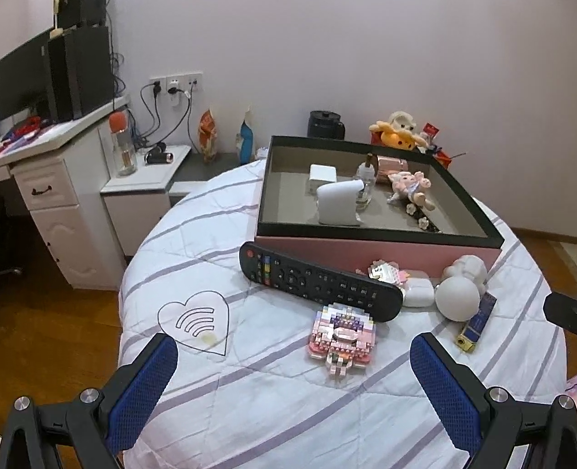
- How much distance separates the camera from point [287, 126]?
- Maybe 47.5 in.
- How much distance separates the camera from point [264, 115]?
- Maybe 46.0 in.
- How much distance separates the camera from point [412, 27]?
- Maybe 35.3 in.
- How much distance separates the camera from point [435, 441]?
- Maybe 5.7 in.
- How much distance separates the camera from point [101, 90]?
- Maybe 33.8 in.
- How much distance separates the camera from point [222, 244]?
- Maybe 11.8 in.
